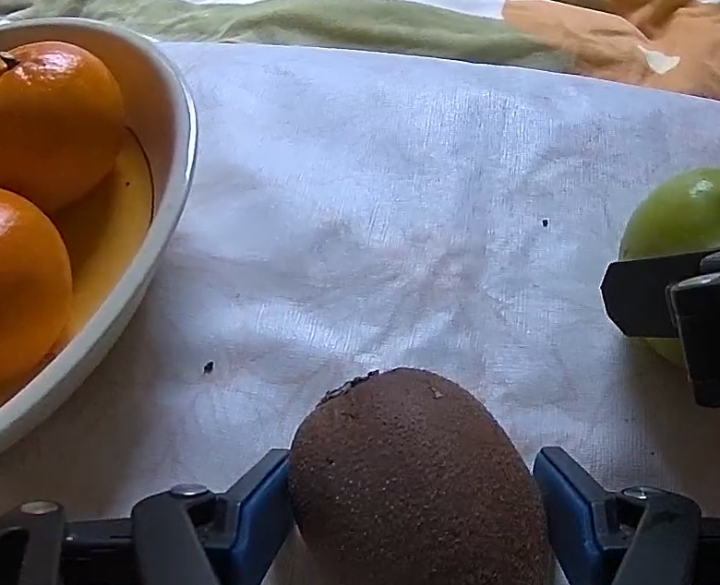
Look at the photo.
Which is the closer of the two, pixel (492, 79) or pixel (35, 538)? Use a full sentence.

Looking at pixel (492, 79) and pixel (35, 538), the camera sits closer to pixel (35, 538).

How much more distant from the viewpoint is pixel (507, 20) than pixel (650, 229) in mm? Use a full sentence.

Pixel (507, 20) sits deeper in the scene than pixel (650, 229), by 401 mm.

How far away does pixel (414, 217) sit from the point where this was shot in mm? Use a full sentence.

Pixel (414, 217) sits 218 mm from the camera.

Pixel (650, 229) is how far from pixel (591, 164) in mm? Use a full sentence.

A straight line from pixel (591, 164) to pixel (650, 229) would be 73 mm long.

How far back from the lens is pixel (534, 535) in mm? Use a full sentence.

The distance between the lens and pixel (534, 535) is 119 mm.

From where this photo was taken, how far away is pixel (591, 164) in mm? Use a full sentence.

Seen from the camera, pixel (591, 164) lies at a depth of 231 mm.

